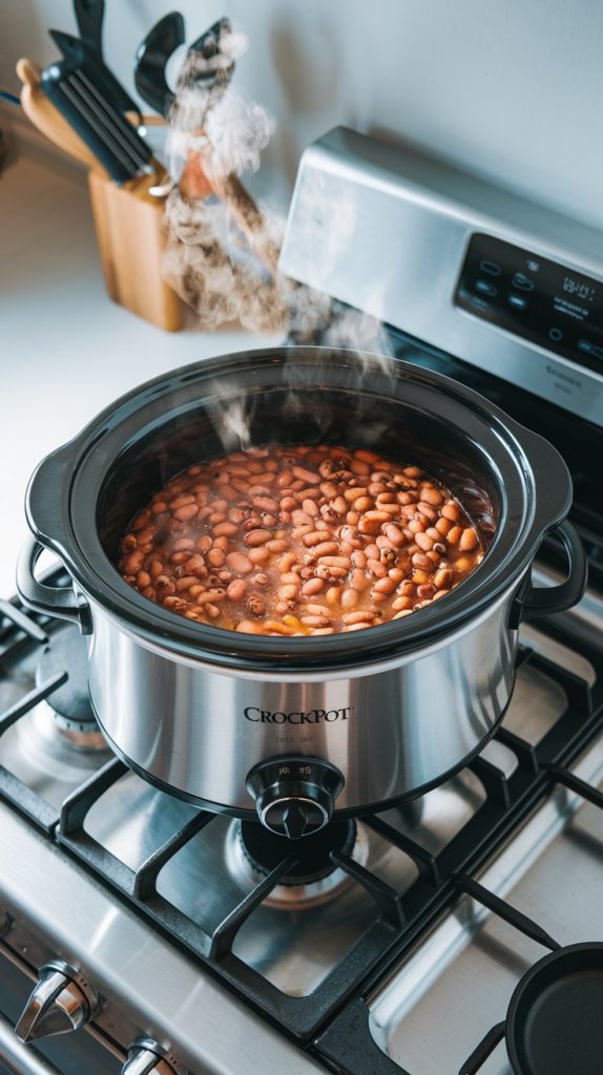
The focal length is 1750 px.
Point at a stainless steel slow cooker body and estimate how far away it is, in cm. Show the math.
Location: (319, 683)
Edge pixels: (27, 602), (582, 564)
Span in the image = sqrt((582 - 27)^2 + (602 - 564)^2) = 556 px
Real span: about 39.0 cm
Distance from the camera = focal length * real span / span in the image = 1750 * 39.0 / 556 = 122.8 cm
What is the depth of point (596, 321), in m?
1.421
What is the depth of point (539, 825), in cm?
136.2
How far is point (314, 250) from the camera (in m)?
1.590
